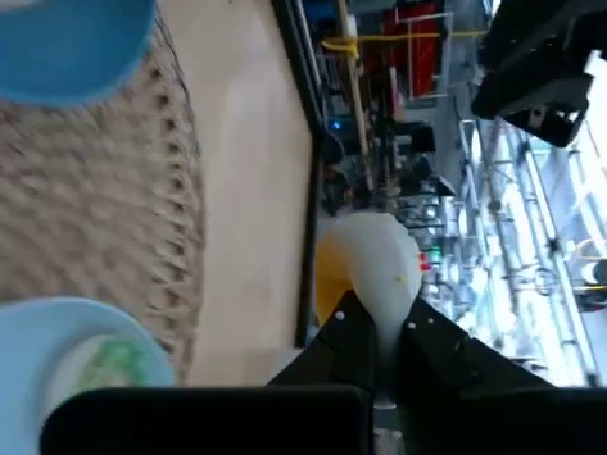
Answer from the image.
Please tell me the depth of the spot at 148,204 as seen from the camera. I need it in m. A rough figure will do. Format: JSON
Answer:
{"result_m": 0.26}
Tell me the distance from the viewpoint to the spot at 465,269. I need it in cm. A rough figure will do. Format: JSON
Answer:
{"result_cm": 451}
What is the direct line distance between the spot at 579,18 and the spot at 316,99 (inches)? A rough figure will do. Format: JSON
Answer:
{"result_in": 21}
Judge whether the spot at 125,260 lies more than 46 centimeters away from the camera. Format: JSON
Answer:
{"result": false}
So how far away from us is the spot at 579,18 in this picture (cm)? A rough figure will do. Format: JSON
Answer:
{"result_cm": 22}
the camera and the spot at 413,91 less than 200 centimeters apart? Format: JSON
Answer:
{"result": false}
